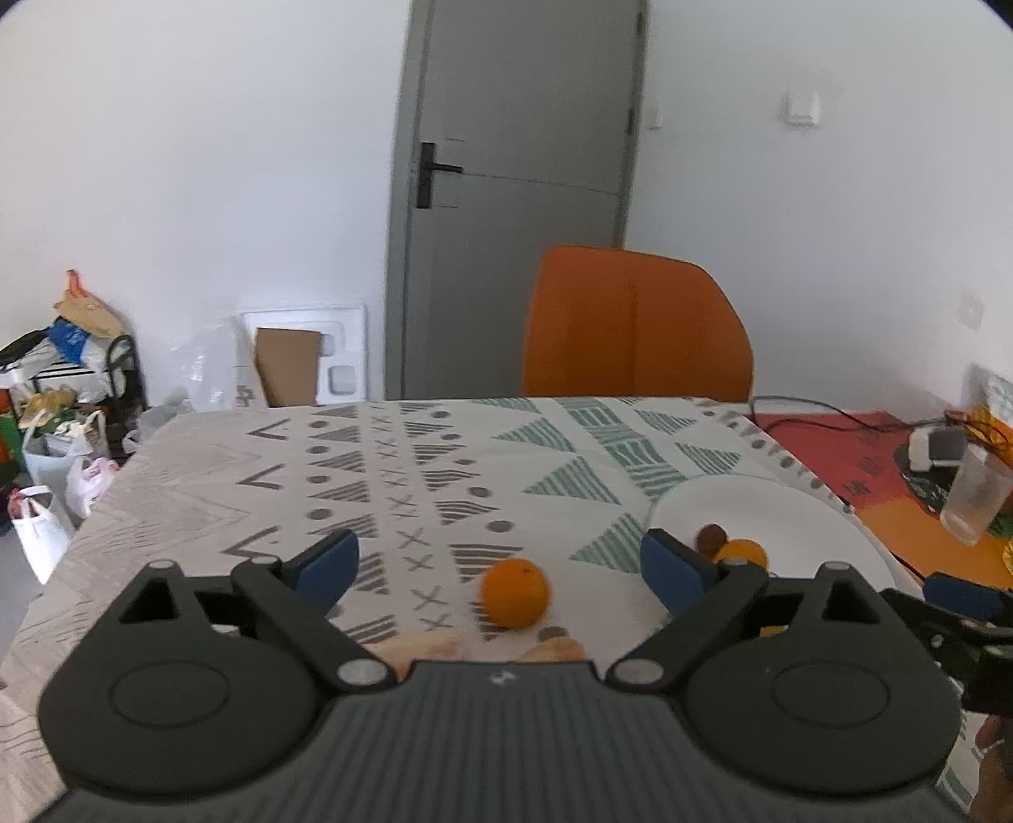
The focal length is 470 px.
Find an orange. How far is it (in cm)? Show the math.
Pixel: (515, 592)
Endpoints: (480, 593), (550, 593)
Span in pixels = 550 − 480 = 70 px
True span ≈ 4.1 cm
Depth = focal length × true span / span in pixels = 470 × 4.1 / 70 = 27.5 cm
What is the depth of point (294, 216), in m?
1.39
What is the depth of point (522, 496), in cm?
37.7
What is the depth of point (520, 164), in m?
1.50
